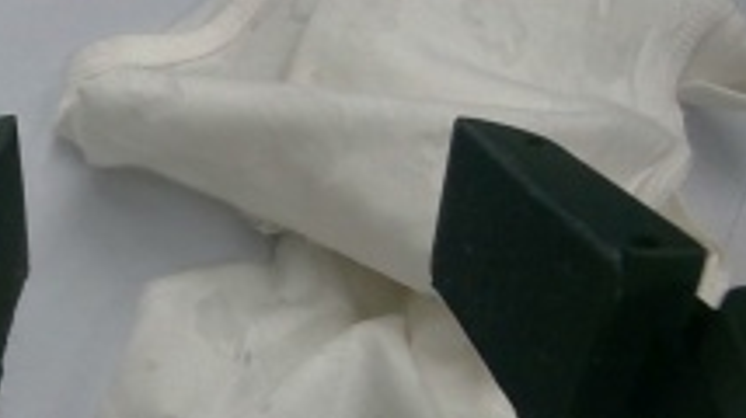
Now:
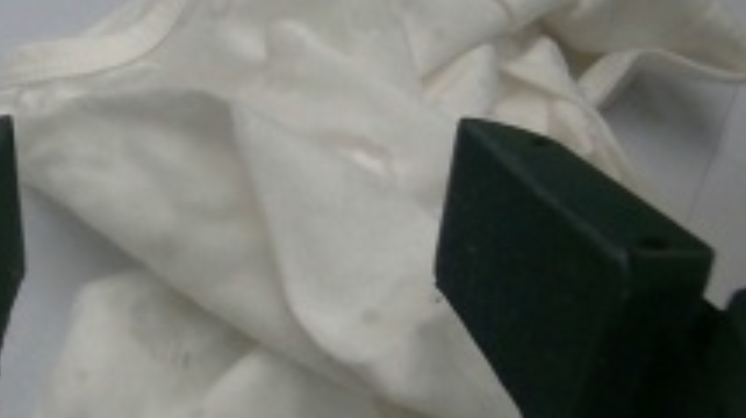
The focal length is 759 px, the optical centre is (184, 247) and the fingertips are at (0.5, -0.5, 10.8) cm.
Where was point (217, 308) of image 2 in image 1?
[283, 306]
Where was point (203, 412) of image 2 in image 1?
[268, 406]
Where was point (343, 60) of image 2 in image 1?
[402, 66]
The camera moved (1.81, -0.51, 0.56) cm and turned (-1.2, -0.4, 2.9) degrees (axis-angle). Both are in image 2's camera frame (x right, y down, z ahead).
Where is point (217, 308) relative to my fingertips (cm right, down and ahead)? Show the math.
Same point in image 1: (283, 306)
Lens distortion: small
Corrected for the turn = (283, 306) rotated by (1.2, 0.4, -2.9) degrees = (291, 285)
Parallax in x = 291 - 217 = 74 px
Pixels from centre = 291 - 184 = 107 px
Depth = (focal length * move right - pixels from centre * move ahead) / parallax = (759 * 1.81 - 107 * 0.56) / 74 = (1373.79 - 59.92) / 74 = 1313.87 / 74 = 17.8 cm
Right of the camera = (x - centre x) * depth / focal length = (217 - 184) * 17.8 / 759 = 0.8 cm
Down from the camera = (y - centre y) * depth / focal length = (308 - 247) * 17.8 / 759 = 1.4 cm
Offset = (right, down, depth) - fingertips = (0.8, 1.4, 17.8) - (0.5, -0.5, 10.8) = (0.3, 1.9, 7.0) cm
Would the fingertips close on that exact spot? no
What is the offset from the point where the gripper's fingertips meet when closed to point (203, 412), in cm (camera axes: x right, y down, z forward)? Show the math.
Same point in image 1: (268, 406)
Lens distortion: small
Corrected for the turn = (268, 406) rotated by (1.2, 0.4, -2.9) degrees = (281, 385)
Parallax in x = 281 - 203 = 78 px
Pixels from centre = 281 - 184 = 97 px
Depth = (focal length * move right - pixels from centre * move ahead) / parallax = (759 * 1.81 - 97 * 0.56) / 78 = (1373.79 - 54.32) / 78 = 1319.47 / 78 = 16.9 cm
Right of the camera = (x - centre x) * depth / focal length = (203 - 184) * 16.9 / 759 = 0.4 cm
Down from the camera = (y - centre y) * depth / focal length = (412 - 247) * 16.9 / 759 = 3.7 cm
Offset = (right, down, depth) - fingertips = (0.4, 3.7, 16.9) - (0.5, -0.5, 10.8) = (-0.1, 4.2, 6.1) cm
Would the fingertips close on that exact spot? no
